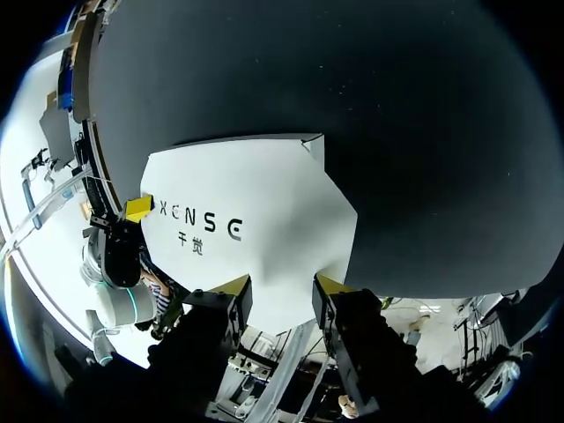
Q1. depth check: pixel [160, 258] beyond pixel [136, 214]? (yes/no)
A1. yes

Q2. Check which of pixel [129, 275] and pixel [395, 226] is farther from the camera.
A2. pixel [129, 275]

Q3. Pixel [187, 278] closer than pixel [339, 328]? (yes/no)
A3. no

